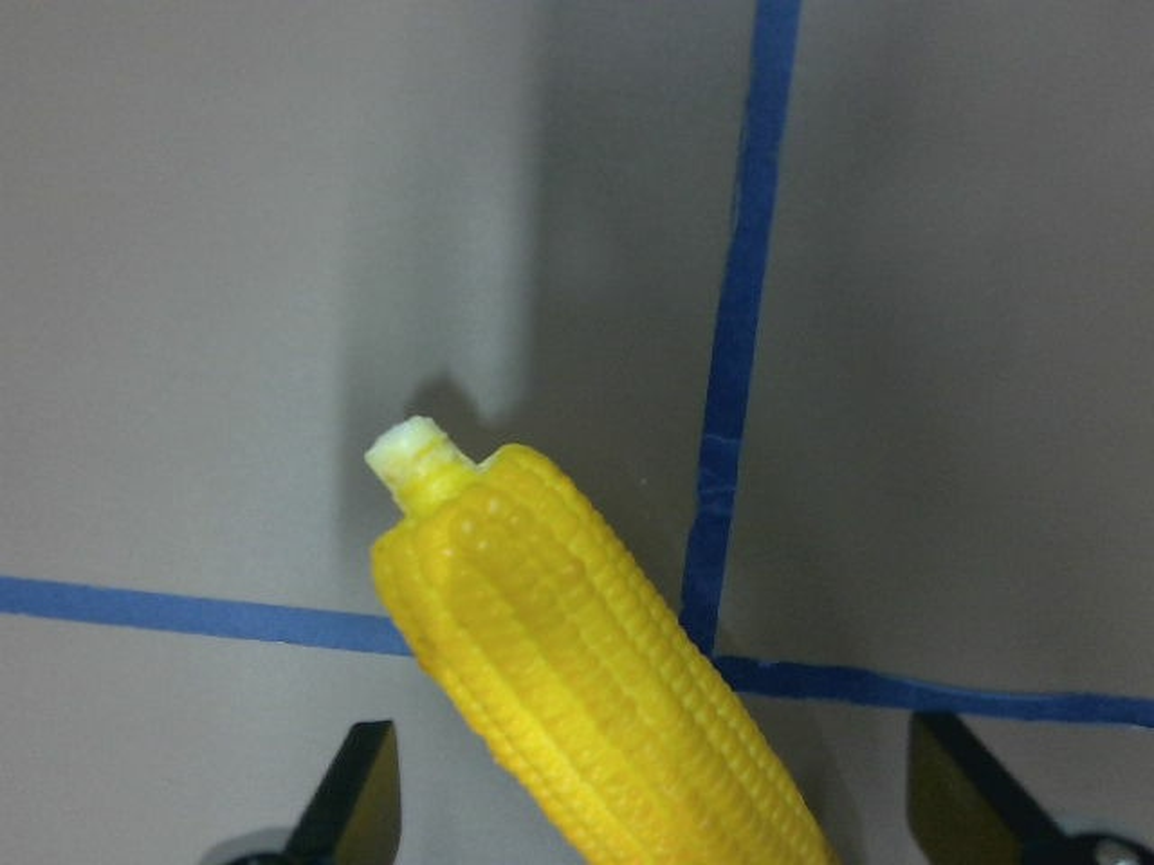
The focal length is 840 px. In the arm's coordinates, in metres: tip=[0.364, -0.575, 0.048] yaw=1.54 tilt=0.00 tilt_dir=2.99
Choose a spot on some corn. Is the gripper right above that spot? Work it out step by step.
Corn: at (518, 599)
Spot straight below the gripper: (642, 707)
Offset right in the image ≈ -0.026 m
Offset up in the image ≈ 0.024 m
Image right, in the arm's axes = (cos(yaw), sin(yaw)) = (cos(1.54), sin(1.54)) = (0.031, 1.000)
Image up, in the arm's axes = (-sin(yaw), cos(yaw)) = (-1.000, 0.031)
Move = offset right * image right + offset up * image up = -0.026 * (0.031, 1.000) + 0.024 * (-1.000, 0.031) = (-0.025, -0.025) m
Goal = tip + move = (0.364, -0.575) + (-0.025, -0.025) = (0.339, -0.600) m
Distance to move = sqrt((-0.025)^2 + (-0.025)^2) = 0.035 m
Lined up (within 0.02 m)? 0.035 >= 0.02, so no
